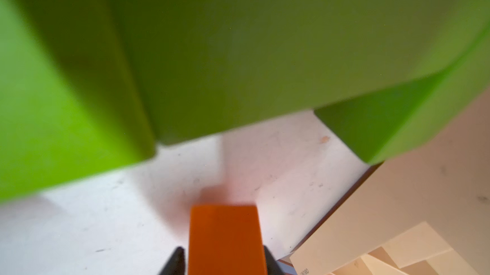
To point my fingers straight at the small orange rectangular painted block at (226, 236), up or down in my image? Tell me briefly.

Up, as the camera sees it.

